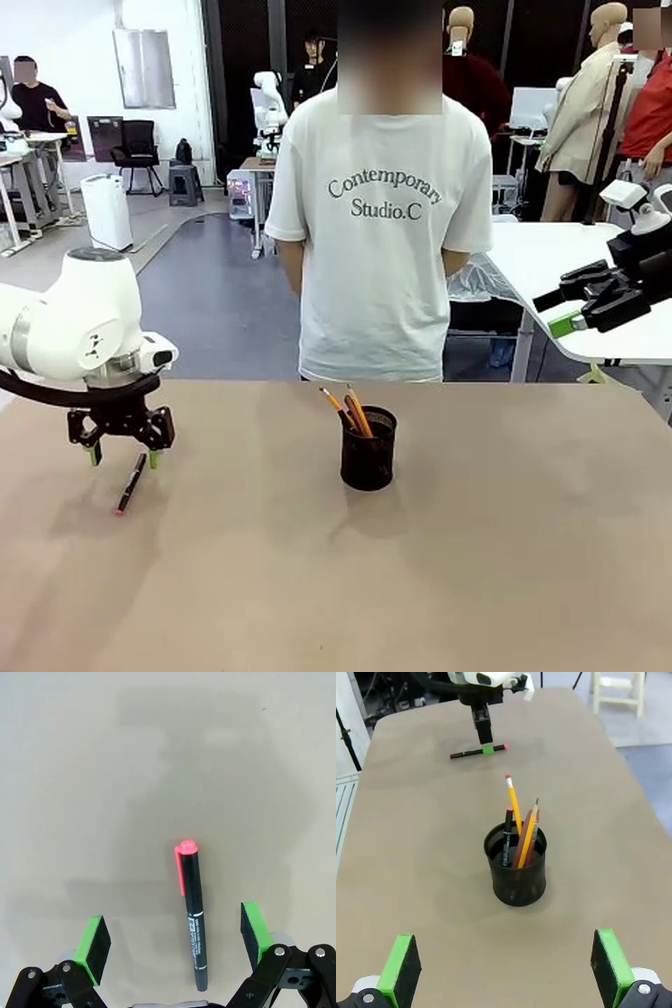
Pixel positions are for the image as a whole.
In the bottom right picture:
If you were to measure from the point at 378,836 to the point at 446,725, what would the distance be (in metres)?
0.389

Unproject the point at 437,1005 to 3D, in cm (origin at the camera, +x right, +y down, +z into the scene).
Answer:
(-8.7, 21.9, 39.2)

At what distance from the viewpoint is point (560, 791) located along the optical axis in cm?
63.1

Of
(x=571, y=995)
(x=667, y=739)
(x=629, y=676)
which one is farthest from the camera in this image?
(x=629, y=676)

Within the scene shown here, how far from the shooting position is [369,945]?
0.457m

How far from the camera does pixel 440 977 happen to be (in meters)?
0.419

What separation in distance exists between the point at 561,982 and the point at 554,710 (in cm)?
70.1

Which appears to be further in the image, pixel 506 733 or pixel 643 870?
pixel 506 733

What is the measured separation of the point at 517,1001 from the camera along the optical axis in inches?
15.31

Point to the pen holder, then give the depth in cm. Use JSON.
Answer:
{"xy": [516, 864], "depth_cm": 45.1}

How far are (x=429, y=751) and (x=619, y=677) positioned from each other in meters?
3.029

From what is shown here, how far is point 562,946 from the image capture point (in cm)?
43.3

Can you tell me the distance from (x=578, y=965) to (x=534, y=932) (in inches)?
3.07

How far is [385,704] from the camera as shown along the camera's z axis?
3056 mm

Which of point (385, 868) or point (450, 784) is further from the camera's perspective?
point (450, 784)

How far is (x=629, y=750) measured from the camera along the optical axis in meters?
2.248

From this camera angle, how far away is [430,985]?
16.18 inches

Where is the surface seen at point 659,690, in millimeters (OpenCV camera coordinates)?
(1601, -1542, 2892)
